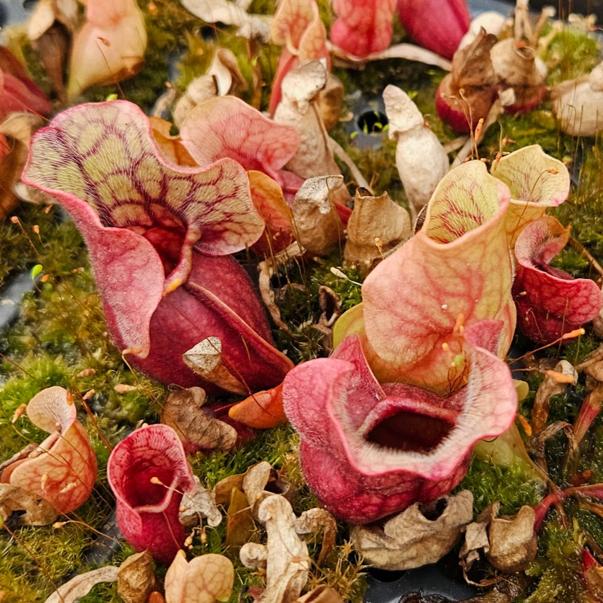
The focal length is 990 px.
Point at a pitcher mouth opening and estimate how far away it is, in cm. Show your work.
Pixel: (410, 432)
Opposite edges: (365, 436), (453, 428)
Apparent span = √((453 - 365)² + (436 - 428)²) = 88 px
Real span ≈ 2.3 cm
Distance = focal length × real span / apparent span = 990 × 2.3 / 88 = 25.9 cm
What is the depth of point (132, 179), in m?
0.268
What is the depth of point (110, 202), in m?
0.272
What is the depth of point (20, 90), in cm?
35.6
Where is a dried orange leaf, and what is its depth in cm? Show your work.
Pixel: (260, 409)
Opposite edges: (229, 416), (282, 404)
Apparent span = √((282 - 229)² + (416 - 404)²) = 54 px
Real span ≈ 1.5 cm
Distance = focal length × real span / apparent span = 990 × 1.5 / 54 = 27.5 cm
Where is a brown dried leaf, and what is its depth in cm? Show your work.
Pixel: (415, 535)
Opposite edges: (362, 554), (472, 512)
Apparent span = √((472 - 362)² + (554 - 512)²) = 118 px
Real span ≈ 3.1 cm
Distance = focal length × real span / apparent span = 990 × 3.1 / 118 = 26.0 cm
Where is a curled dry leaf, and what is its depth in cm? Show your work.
Pixel: (308, 124)
Opposite edges: (298, 67), (338, 201)
Apparent span = √((338 - 298)² + (201 - 67)²) = 140 px
Real span ≈ 4.6 cm
Distance = focal length × real span / apparent span = 990 × 4.6 / 140 = 32.5 cm
